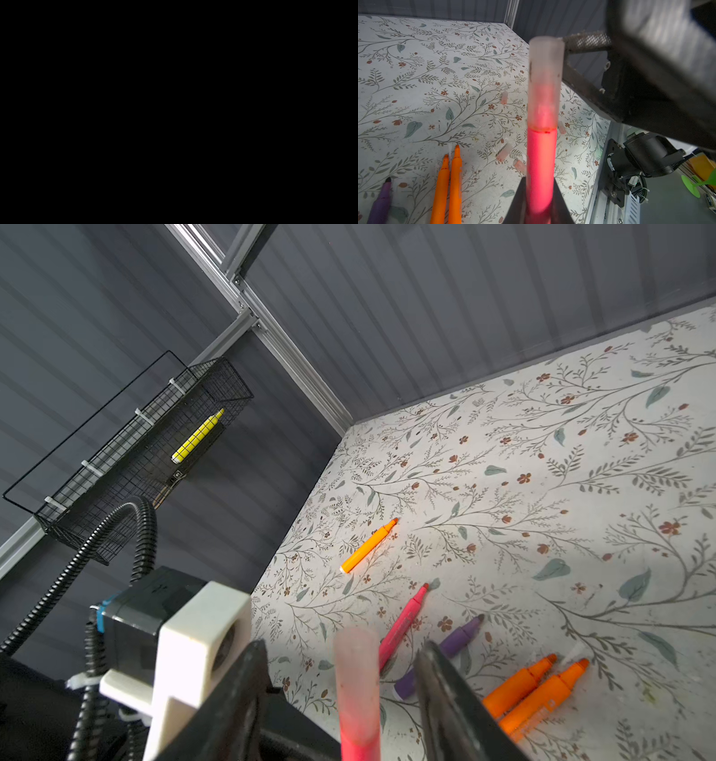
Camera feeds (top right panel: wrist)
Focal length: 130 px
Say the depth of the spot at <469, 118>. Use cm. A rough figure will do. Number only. 28
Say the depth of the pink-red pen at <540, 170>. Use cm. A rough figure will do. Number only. 6
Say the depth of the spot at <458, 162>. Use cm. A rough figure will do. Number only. 21
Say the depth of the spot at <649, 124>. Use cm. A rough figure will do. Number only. 8
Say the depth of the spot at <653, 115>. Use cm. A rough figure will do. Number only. 8
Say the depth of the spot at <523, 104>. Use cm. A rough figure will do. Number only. 38
